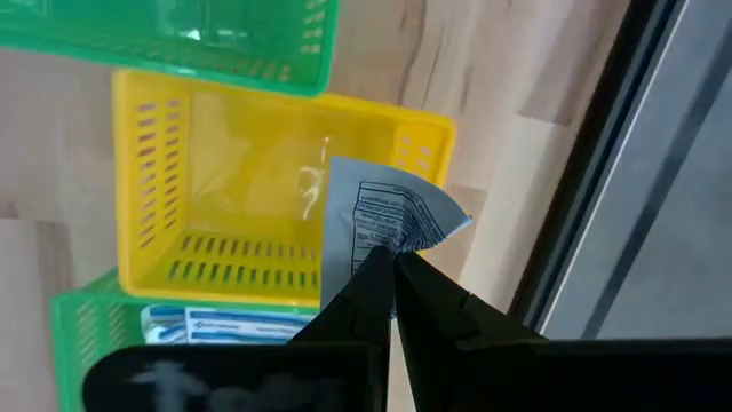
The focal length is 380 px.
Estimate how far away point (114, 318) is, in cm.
24.1
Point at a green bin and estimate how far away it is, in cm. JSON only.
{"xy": [253, 44], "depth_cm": 20.6}
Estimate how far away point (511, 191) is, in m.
0.27
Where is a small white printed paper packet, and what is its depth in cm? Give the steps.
Location: (390, 211)
Endpoints: (325, 231), (442, 240)
Apparent size = sqrt((442 - 325)^2 + (240 - 231)^2) = 117 px
Physical size ≈ 3.5 cm
Distance = focal length * physical size / apparent size = 380 * 3.5 / 117 = 11.4 cm
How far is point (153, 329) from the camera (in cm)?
24.7
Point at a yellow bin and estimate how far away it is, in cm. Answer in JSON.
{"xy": [224, 150], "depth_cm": 22.4}
